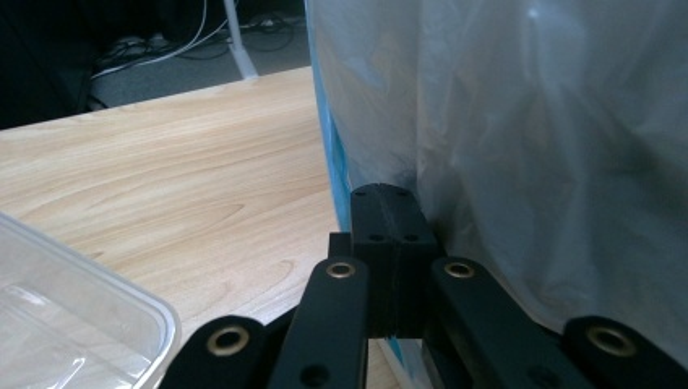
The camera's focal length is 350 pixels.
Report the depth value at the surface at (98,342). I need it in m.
About 0.199 m
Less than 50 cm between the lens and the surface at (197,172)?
Yes
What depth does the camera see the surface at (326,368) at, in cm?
About 4.9 cm
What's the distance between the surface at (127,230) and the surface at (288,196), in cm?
About 11.6 cm
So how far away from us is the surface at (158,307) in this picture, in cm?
About 21.3 cm
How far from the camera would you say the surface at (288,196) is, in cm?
About 27.4 cm
